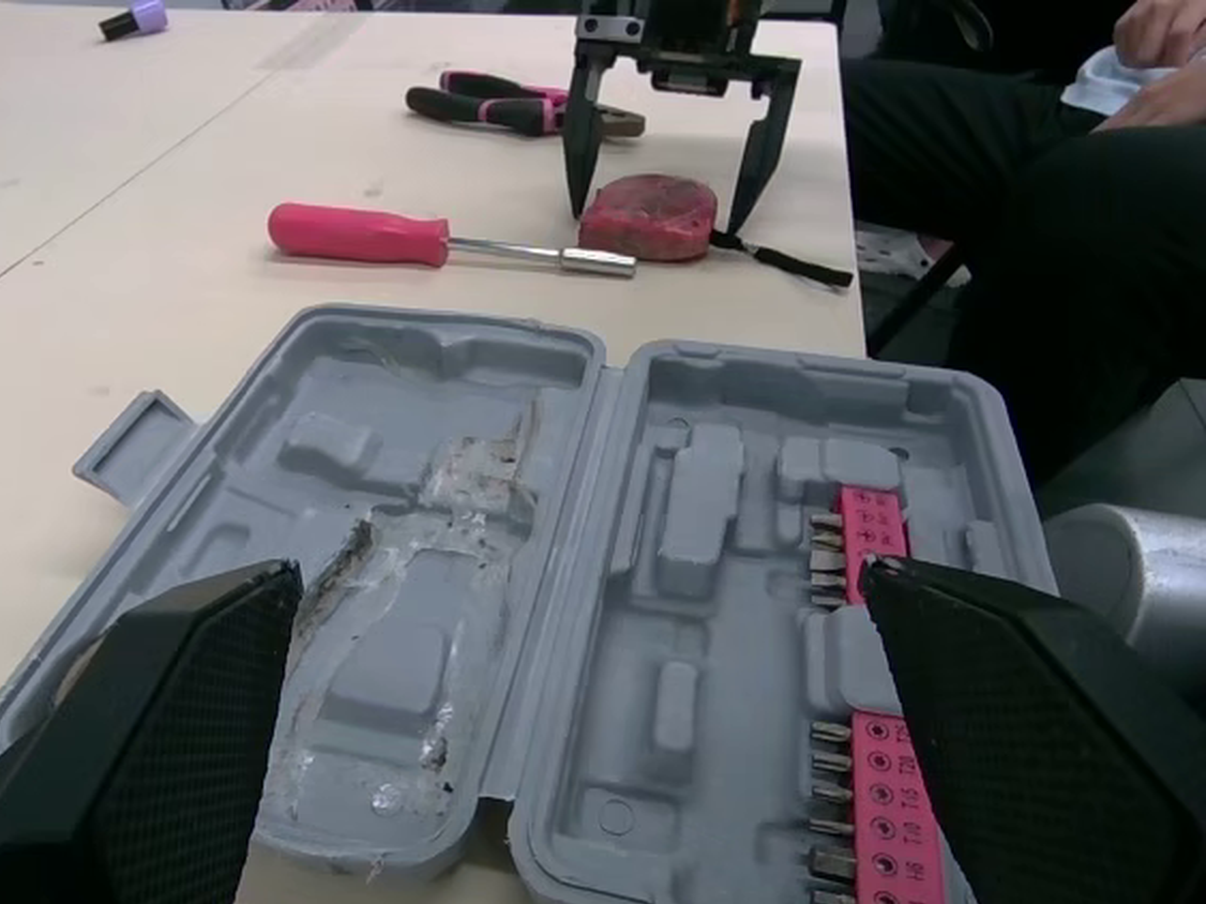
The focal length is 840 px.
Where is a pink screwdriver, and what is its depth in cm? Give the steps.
Pixel: (341, 234)
Edge pixels: (268, 227), (634, 262)
Apparent span = √((634 − 268)² + (262 − 227)²) = 368 px
Physical span ≈ 17.2 cm
Depth = focal length × physical span ÷ apparent span = 840 × 17.2 ÷ 368 = 39.3 cm
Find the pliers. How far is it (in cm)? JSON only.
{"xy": [470, 97], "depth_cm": 51.5}
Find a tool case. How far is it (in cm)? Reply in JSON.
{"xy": [560, 622], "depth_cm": 21.4}
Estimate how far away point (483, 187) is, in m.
0.452
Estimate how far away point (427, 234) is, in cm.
38.4
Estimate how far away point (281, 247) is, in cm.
40.0
